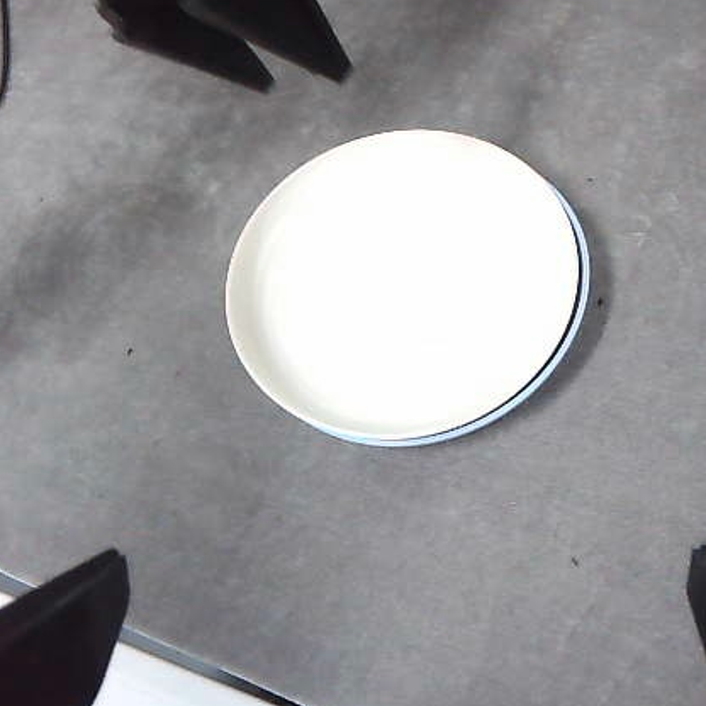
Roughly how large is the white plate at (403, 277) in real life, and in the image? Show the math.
True span ≈ 19.9 cm
Opposite edges: (297, 415), (510, 155)
Span in the image = √((510 − 297)² + (415 − 155)²) = 336 px
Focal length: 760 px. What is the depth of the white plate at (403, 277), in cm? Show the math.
Distance from the camera = focal length × true span / span in the image = 760 × 19.9 / 336 = 45.0 cm
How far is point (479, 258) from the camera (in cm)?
45.9
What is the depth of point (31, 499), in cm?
46.9
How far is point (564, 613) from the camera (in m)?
0.364
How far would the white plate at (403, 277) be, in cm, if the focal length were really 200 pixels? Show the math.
Distance from the camera = focal length × true span / span in the image = 200 × 19.9 / 336 = 11.8 cm
